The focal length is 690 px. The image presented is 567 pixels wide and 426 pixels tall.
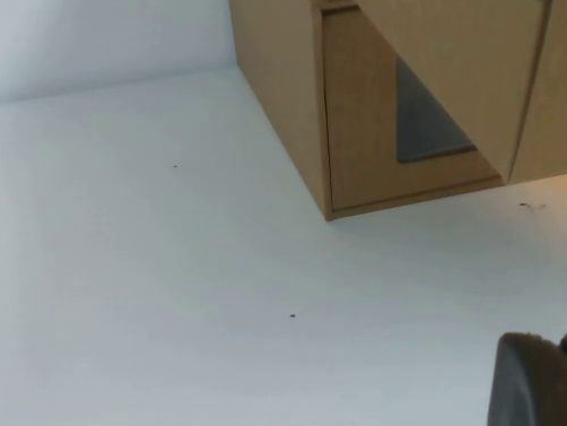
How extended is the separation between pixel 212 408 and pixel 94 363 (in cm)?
7.4

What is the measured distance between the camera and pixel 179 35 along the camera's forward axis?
63.7cm

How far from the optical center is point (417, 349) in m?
0.345

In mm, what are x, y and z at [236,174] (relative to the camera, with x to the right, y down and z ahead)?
(-34, -28, 505)

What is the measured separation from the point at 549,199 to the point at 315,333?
0.193 meters

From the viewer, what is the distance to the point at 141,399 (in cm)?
33.3

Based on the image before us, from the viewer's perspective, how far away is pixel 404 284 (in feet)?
1.272

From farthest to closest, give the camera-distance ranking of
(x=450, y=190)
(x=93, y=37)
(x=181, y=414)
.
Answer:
(x=93, y=37)
(x=450, y=190)
(x=181, y=414)

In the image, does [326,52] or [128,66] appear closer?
[326,52]

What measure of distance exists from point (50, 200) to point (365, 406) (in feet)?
0.952

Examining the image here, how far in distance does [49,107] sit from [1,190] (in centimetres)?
14.4

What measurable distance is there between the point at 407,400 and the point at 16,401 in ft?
0.623

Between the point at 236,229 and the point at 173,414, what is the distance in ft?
0.494

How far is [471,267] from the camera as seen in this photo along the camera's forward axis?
1.298 ft

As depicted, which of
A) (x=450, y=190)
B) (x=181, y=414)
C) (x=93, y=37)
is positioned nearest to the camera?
(x=181, y=414)

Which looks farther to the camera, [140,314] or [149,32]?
[149,32]

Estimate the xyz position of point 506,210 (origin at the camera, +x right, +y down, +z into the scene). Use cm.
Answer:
(14.3, -0.1, 44.0)

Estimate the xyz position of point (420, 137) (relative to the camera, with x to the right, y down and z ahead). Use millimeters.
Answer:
(86, -48, 434)

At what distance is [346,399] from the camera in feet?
1.056

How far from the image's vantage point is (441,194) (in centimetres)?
45.5

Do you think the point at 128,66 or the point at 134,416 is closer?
the point at 134,416

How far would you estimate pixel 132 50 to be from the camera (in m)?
0.636

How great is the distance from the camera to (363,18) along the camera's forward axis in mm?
383
